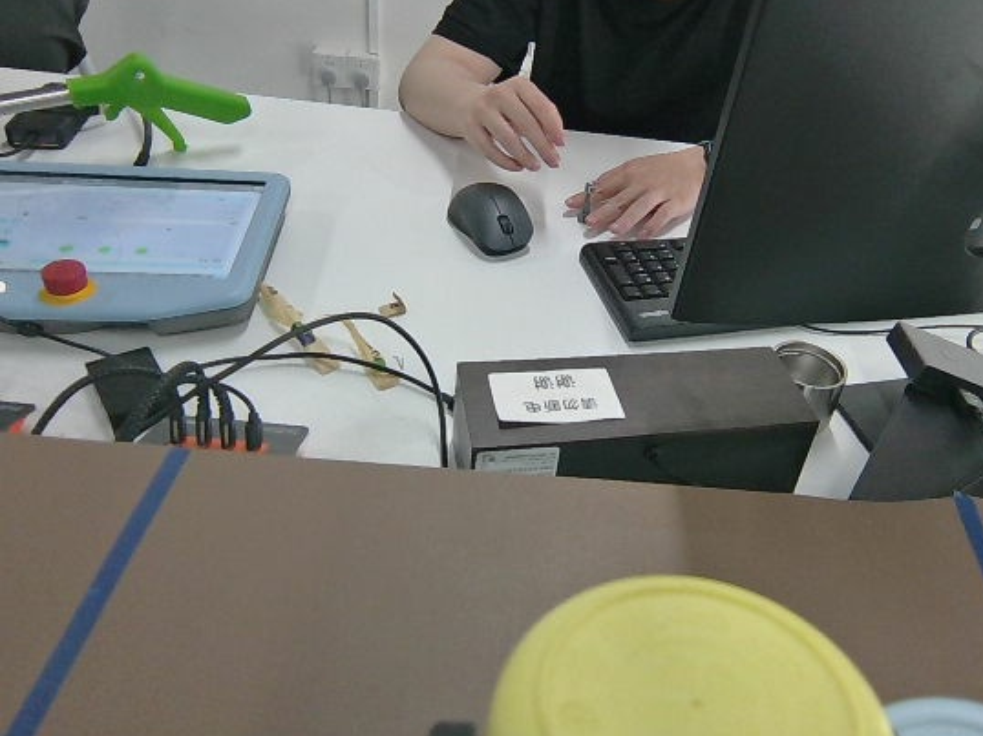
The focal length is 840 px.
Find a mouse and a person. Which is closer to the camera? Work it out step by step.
Mouse: pixel (490, 216), depth ~ 79.7 cm
Person: pixel (605, 10), depth ~ 104.4 cm
Compare the depths: 79.7 < 104.4
Closer to the camera: mouse
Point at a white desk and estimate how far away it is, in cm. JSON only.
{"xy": [364, 294], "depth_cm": 71.2}
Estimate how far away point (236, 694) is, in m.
0.32
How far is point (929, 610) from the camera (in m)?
0.39
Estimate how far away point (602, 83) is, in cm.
108.7
